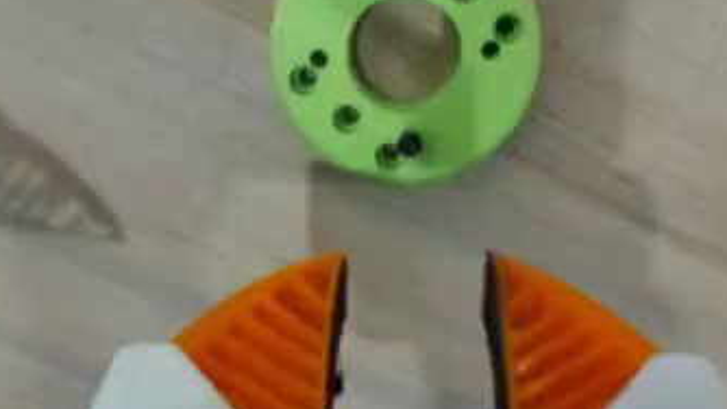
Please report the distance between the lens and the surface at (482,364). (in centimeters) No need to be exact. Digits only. 31
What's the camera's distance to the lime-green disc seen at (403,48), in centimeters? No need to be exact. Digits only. 27
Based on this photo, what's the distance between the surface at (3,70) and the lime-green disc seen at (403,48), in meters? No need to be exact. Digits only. 0.14
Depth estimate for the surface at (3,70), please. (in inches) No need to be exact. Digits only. 11
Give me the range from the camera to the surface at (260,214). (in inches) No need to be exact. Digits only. 12
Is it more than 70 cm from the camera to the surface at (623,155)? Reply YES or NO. NO
